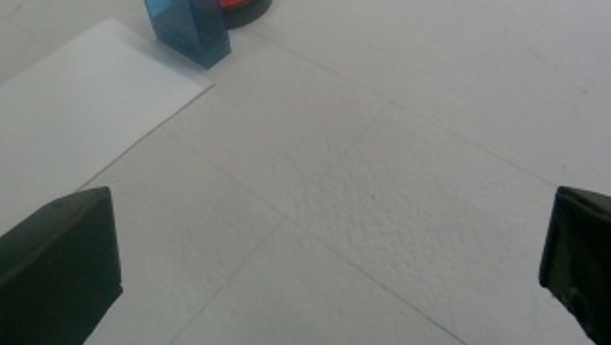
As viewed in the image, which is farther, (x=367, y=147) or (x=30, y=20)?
(x=30, y=20)

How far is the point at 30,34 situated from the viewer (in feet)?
0.946

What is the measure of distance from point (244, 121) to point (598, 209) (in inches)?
7.27

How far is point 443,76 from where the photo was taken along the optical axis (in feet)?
0.833

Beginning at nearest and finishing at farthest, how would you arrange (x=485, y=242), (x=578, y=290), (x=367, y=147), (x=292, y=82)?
1. (x=578, y=290)
2. (x=485, y=242)
3. (x=367, y=147)
4. (x=292, y=82)

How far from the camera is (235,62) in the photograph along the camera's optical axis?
266mm

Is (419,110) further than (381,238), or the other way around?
(419,110)

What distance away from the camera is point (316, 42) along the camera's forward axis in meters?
0.273

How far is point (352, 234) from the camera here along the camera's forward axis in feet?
0.653

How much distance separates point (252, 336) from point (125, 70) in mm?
183

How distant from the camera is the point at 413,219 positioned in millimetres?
203

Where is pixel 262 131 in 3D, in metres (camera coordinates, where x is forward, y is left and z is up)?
(0.235, 0.023, 0.022)

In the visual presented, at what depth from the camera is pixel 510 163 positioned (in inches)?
8.62

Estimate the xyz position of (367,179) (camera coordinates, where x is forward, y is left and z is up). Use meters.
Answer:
(0.215, -0.031, -0.003)

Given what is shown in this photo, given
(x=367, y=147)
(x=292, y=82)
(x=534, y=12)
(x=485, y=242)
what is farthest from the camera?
(x=534, y=12)

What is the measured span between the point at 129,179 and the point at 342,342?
0.132m

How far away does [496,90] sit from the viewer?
0.246 m

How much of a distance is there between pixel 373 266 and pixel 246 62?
5.84 inches

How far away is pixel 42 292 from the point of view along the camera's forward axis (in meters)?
0.064

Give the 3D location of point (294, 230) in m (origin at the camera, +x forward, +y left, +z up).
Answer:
(0.201, 0.005, -0.027)

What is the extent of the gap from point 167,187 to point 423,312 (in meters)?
0.134

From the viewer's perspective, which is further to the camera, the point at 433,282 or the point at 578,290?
the point at 433,282

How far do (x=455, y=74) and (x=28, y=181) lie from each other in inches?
9.58
